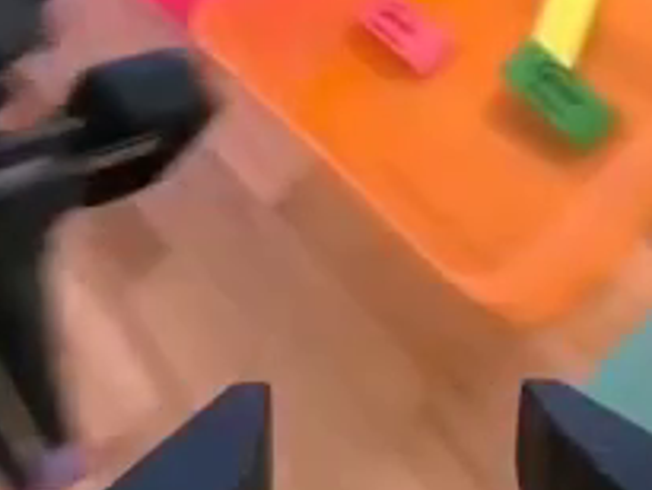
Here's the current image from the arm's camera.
Question: The spot at (128, 262) and the spot at (39, 221): which is further from the camera?
Answer: spot at (128, 262)

Question: Estimate how far from the lens the yellow eraser @ (567, 11) is. [cm]
Answer: 42.2

Question: Estimate the real-world distance between the spot at (297, 396) and the yellow eraser @ (567, 11). [cm]
Answer: 19.1

Question: In this image, is the spot at (233, 377) over 20cm away from the camera? Return a boolean.
Answer: True

Question: Range to the spot at (297, 396)? [cm]
Answer: 41.0

Question: which one closer to camera, the spot at (214, 62) or the spot at (494, 100)?
Answer: spot at (494, 100)

Question: How far does the spot at (376, 144) lie from the point of view of this shot? [cm]
Answer: 44.4

